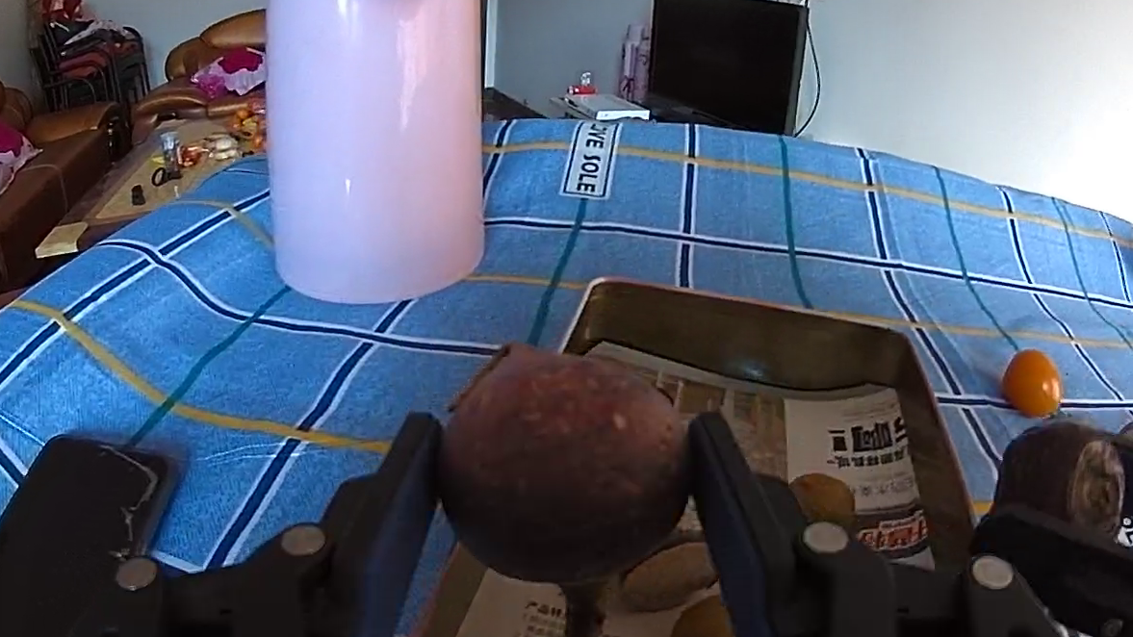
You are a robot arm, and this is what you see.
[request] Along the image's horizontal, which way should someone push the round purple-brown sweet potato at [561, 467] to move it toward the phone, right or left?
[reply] left
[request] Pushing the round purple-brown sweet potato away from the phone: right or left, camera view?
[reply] right
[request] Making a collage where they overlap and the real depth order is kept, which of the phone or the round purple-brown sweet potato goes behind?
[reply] the phone
